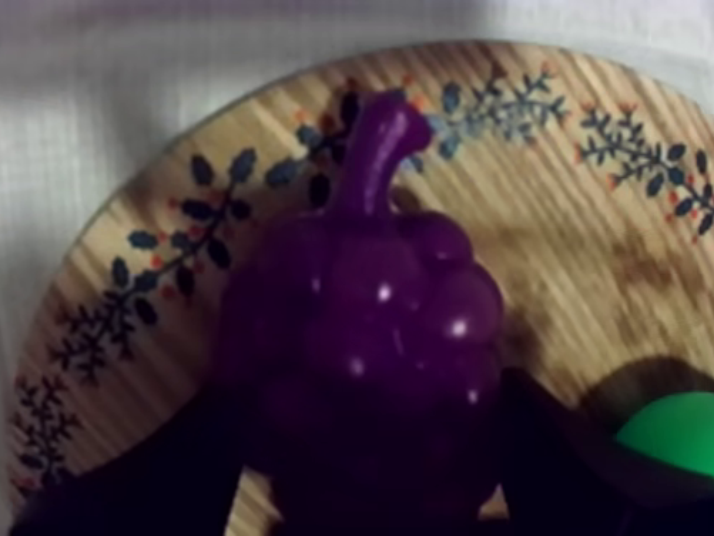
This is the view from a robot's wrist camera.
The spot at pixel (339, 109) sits 134 millimetres from the camera.
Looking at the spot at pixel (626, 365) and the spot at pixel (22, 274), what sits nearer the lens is the spot at pixel (22, 274).
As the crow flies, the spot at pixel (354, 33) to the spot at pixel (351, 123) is 28 millimetres.
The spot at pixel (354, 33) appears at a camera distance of 140 millimetres.
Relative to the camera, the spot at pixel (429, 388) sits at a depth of 105 millimetres.
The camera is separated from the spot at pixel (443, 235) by 112 millimetres.
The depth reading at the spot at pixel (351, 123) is 135 millimetres.
